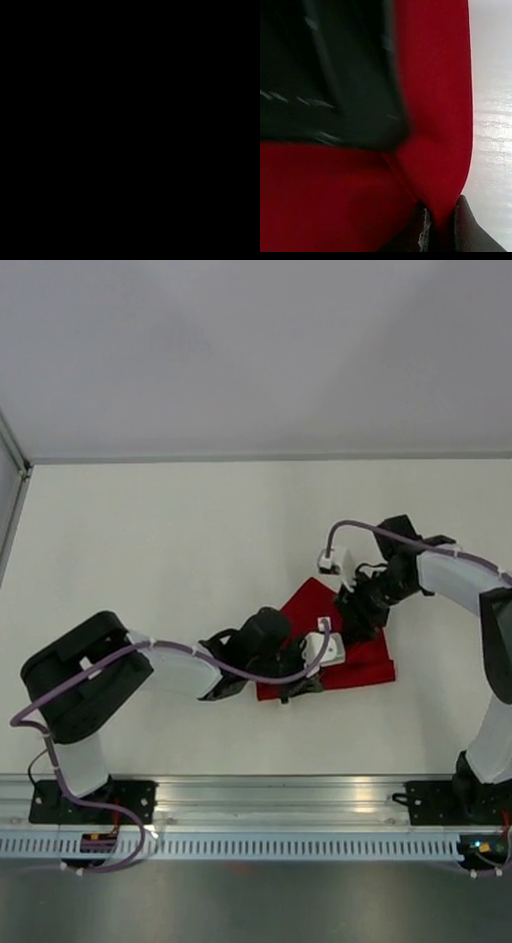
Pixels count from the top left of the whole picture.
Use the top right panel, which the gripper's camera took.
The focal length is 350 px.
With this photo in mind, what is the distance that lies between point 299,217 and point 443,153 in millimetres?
69

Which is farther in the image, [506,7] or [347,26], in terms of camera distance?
[506,7]

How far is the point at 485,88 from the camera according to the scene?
156mm

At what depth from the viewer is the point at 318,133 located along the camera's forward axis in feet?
0.331

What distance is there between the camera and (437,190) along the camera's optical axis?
13.9cm

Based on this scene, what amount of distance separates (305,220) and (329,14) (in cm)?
9.6

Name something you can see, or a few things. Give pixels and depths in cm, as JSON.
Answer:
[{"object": "napkin", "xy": [289, 199], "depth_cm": 16.1}]

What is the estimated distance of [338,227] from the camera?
0.154 meters

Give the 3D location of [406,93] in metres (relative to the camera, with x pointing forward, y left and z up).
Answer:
(0.147, -0.009, 0.013)

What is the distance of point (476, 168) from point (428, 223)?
0.157ft

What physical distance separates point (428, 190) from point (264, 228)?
76 mm

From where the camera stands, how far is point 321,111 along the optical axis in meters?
0.101

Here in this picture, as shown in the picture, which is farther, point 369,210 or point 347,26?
point 369,210

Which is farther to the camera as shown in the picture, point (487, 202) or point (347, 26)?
point (487, 202)

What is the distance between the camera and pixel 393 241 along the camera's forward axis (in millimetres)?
97

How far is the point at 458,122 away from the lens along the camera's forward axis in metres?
0.149

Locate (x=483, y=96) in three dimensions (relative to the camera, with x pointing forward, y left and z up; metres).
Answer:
(0.156, -0.044, 0.014)

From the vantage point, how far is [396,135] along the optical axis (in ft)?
0.410
